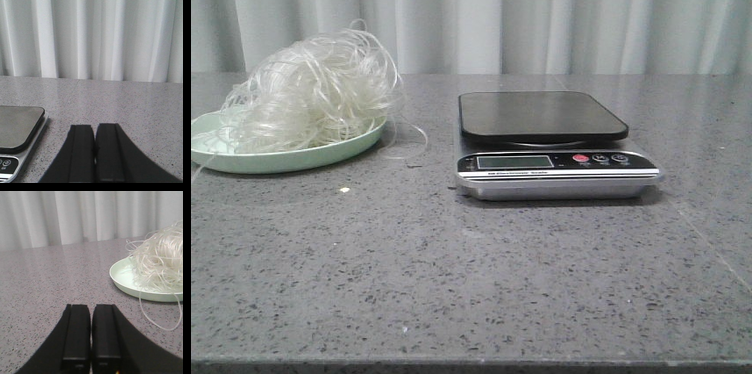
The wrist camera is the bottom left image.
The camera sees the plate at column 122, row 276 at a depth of 377 mm.
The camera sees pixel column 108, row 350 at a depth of 79 mm.
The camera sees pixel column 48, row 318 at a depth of 276 mm.
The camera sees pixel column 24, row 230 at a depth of 692 mm.
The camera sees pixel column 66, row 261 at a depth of 508 mm.
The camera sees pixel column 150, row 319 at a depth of 250 mm.
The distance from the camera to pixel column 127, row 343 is 74 mm.
